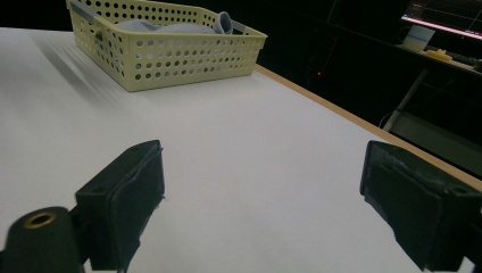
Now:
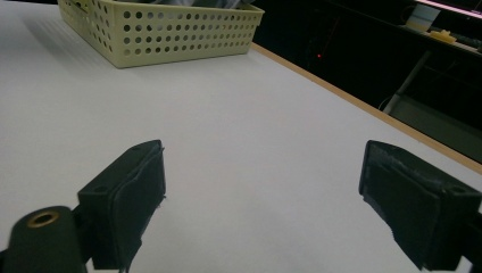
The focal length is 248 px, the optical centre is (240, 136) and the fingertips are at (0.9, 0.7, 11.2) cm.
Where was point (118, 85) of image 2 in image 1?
[130, 109]
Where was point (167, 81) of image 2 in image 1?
[176, 103]
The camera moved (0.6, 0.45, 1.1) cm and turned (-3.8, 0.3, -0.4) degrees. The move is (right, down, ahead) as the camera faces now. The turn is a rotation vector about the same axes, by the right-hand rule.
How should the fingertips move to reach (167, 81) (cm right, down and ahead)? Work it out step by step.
Match in image 1: (176, 103)
Lens distortion: small
With the camera's turn undone = (176, 103) rotated by (3.8, -0.3, 0.4) degrees = (174, 86)
Parallax in x = 174 − 167 = 7 px, too small to triangulate
Depth ≈ 33.2 cm
Right of the camera = (x − centre x) × depth / focal length = (167 − 240) × 33.2 / 248 = -9.8 cm
Down from the camera = (y − centre y) × depth / focal length = (81 − 136) × 33.2 / 248 = -7.4 cm
From the fingertips = (right, down, depth) − fingertips = (-9.8, -7.4, 33.2) − (0.9, 0.7, 11.2) = (-10.7, -8.1, 22.0) cm
If I closed now, would that point be between the fingertips? no
